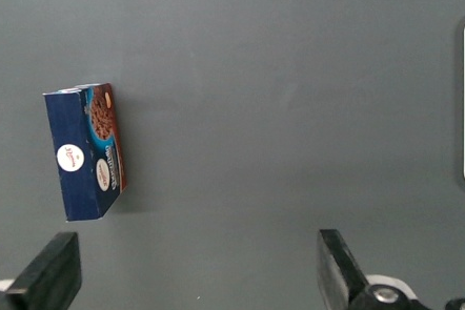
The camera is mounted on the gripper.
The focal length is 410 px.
Give the horizontal offset in the image from the fingertips to the box @ [82, 118]. Use cm. No need to be exact. Digits only. Positive means left.
=> +15
Which direction and how far sideways to align the fingertips with the round white logo @ [71, 157]? Use cm. No need to be exact. Digits only. Positive means left.
=> +16
Along the gripper's pointing direction, how far is the fingertip plane from the round white logo @ [71, 157]? Use cm. No need to be exact. Digits only.
=> 30
How far should I advance the hand so its fingertips are level with the box @ [82, 118]? Use cm. No need to be exact. Digits only.
=> 31
